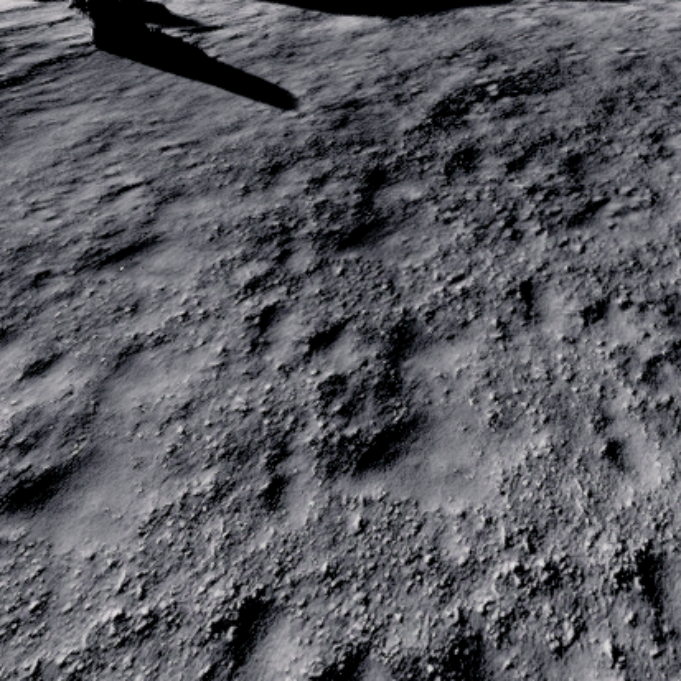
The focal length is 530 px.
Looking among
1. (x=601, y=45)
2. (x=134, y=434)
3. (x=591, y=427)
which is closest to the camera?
(x=591, y=427)

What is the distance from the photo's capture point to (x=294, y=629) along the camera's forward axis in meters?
5.66

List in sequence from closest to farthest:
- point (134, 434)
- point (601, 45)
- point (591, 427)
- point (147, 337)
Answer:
point (591, 427) → point (134, 434) → point (147, 337) → point (601, 45)

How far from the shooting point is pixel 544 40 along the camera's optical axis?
14.4 metres

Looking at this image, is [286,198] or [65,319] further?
[286,198]

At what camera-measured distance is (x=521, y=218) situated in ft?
30.5

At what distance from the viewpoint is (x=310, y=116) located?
1217cm

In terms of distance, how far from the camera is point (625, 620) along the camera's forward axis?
5.36 m

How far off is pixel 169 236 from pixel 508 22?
13287 millimetres

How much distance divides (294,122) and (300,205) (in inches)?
127

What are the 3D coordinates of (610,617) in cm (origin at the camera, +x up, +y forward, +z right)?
(-268, 539, 267)

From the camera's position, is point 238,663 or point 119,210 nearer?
point 238,663

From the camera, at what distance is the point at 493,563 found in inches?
229

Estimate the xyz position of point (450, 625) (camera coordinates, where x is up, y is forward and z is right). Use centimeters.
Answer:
(-276, 551, 111)

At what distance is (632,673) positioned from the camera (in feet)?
16.7

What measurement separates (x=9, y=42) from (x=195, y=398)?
51.4ft

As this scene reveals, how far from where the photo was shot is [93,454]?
23.4 feet

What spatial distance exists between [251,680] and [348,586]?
118 cm

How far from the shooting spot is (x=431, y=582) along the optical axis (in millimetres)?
5770

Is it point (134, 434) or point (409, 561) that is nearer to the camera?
point (409, 561)

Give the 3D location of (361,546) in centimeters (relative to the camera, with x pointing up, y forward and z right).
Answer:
(-220, 607, 26)

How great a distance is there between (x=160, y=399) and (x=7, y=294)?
12.3 ft

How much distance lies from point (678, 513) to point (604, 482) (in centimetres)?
79
